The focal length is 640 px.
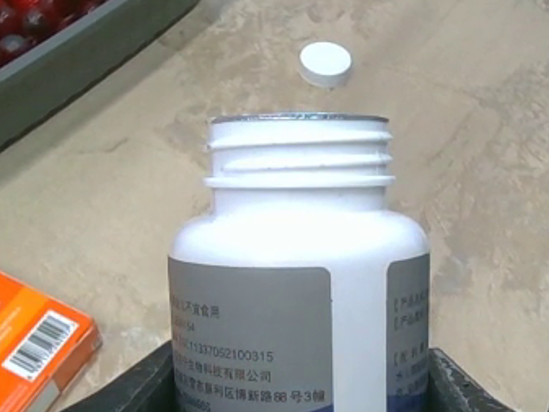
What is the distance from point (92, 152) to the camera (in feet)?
1.41

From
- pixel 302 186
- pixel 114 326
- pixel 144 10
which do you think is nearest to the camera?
pixel 302 186

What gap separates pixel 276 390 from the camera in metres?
0.10

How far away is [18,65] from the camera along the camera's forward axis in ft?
1.26

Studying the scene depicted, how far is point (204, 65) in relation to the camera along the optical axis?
19.27 inches

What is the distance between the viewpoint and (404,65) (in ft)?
1.65

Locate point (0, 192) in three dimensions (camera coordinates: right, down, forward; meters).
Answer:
(-0.166, -0.007, 0.406)

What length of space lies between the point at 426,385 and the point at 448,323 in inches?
9.99

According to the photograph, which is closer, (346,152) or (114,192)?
(346,152)

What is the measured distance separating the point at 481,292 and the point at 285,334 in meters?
0.30

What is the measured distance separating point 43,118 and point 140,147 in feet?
0.22

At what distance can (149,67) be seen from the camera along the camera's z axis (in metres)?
0.48

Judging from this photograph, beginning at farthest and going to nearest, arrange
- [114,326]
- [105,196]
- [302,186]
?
[105,196] > [114,326] > [302,186]

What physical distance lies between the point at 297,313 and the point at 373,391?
0.02 meters

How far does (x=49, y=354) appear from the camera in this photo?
31.3 cm

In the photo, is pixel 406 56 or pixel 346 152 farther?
pixel 406 56

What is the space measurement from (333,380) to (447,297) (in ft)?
0.93

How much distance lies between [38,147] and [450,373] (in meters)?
0.37

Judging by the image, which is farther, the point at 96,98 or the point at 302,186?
the point at 96,98

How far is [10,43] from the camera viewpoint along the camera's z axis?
433 mm

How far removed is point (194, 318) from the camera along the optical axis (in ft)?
0.35

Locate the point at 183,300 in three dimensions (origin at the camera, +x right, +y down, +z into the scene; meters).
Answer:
(-0.016, 0.016, 0.111)

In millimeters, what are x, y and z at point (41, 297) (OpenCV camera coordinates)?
(-118, 47, 333)
